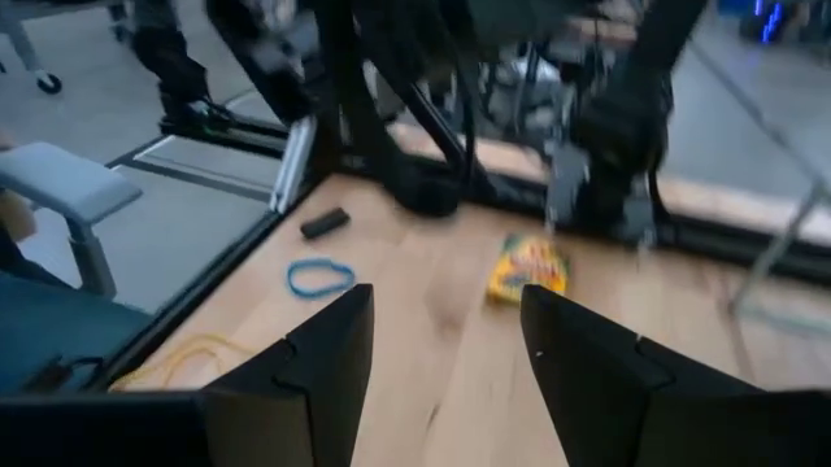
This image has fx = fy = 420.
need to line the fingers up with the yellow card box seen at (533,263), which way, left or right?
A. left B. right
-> B
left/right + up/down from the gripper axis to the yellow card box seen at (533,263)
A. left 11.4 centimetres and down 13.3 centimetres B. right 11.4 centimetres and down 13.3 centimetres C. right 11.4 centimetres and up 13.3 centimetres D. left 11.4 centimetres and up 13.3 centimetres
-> B
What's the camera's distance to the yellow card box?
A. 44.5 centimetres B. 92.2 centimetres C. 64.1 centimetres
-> A
